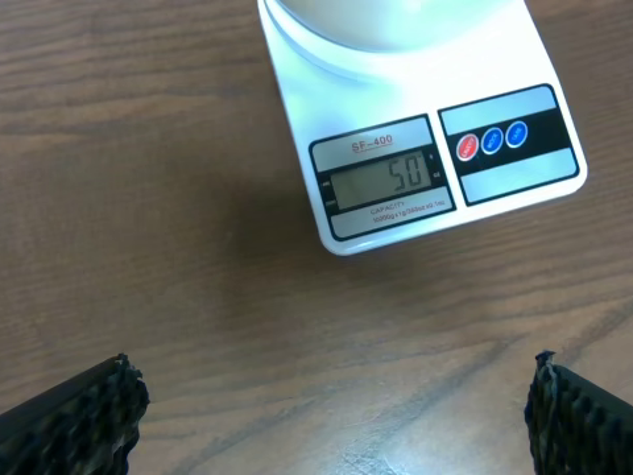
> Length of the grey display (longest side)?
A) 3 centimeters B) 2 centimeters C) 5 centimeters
C) 5 centimeters
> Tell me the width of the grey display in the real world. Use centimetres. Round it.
2 centimeters.
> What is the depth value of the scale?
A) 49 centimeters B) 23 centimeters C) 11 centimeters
B) 23 centimeters
